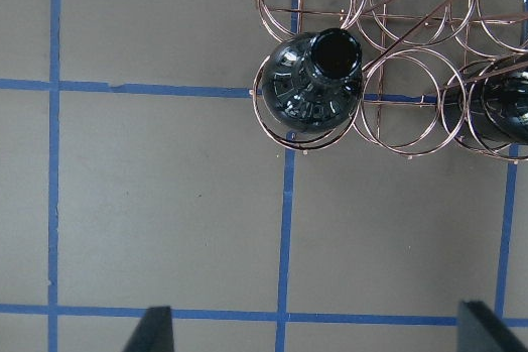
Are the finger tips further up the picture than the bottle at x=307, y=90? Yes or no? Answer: No.
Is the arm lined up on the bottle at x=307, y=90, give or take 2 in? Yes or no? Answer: No
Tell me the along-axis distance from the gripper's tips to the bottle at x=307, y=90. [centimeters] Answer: Something like 14.3 cm.
